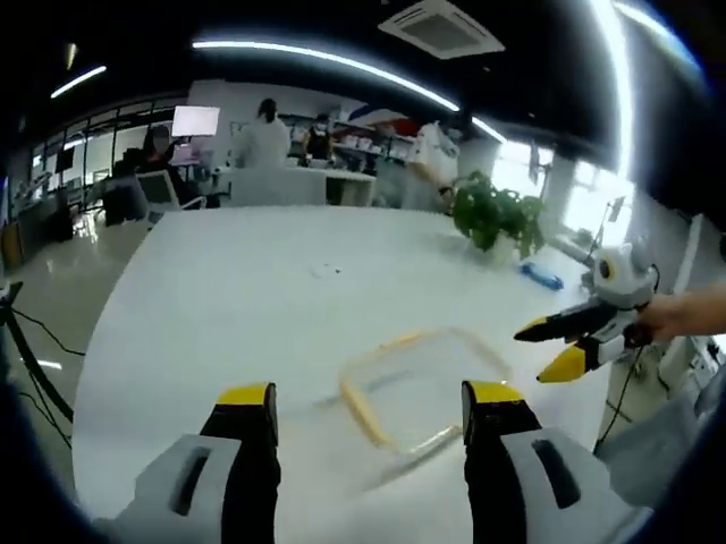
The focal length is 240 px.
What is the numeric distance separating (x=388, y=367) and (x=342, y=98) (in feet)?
17.112

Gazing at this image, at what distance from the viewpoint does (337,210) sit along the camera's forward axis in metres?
1.059

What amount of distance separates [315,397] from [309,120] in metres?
4.849

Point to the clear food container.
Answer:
[418, 389]

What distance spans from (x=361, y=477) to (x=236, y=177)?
1.041 m

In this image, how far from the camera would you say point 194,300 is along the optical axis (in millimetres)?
331

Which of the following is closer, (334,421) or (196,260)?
(334,421)

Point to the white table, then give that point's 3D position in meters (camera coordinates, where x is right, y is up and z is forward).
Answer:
(227, 295), at (-0.251, -0.041, 0.370)

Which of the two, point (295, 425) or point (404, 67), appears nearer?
point (295, 425)

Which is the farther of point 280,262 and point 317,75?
point 317,75

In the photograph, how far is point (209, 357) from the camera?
0.809 ft

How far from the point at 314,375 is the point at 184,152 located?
2.818 m

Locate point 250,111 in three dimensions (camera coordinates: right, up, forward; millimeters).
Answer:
(-2133, 2856, 3184)

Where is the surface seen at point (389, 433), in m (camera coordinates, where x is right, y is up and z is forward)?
(0.021, -0.171, 0.213)

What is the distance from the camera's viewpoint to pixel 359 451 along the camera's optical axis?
18.9 cm

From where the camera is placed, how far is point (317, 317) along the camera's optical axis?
369 mm

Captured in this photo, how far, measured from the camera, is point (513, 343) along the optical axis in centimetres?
38.3

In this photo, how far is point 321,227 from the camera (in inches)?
30.79

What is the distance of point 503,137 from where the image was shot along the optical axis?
396.7cm
